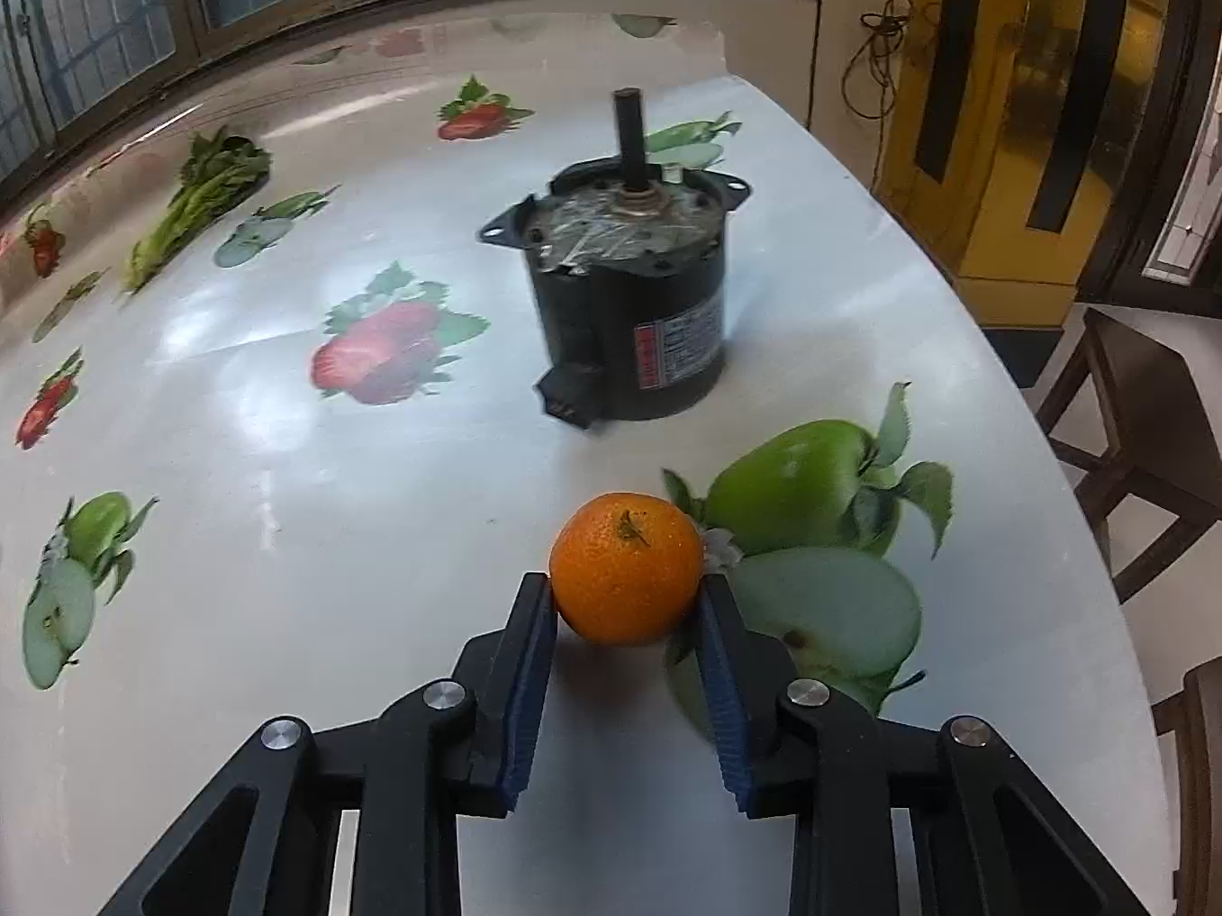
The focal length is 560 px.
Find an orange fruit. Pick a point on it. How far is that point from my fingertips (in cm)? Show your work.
Where the fingertips would meet: pixel (625, 600), depth: about 12.9 cm
Orange fruit: pixel (623, 565), depth: about 10.8 cm
Ahead = object depth - fingertip depth = 10.8 - 12.9 = -2.1 cm
Right of the fingertips: about -0.1 cm
Down from the fingertips: about -1.3 cm
Distance = sqrt(ahead^2 + right^2 + down^2) = sqrt((-2.1)^2 + (-0.1)^2 + (-1.3)^2) = 2.5 cm
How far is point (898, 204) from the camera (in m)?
1.089
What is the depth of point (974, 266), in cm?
92.8
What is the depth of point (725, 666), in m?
0.087
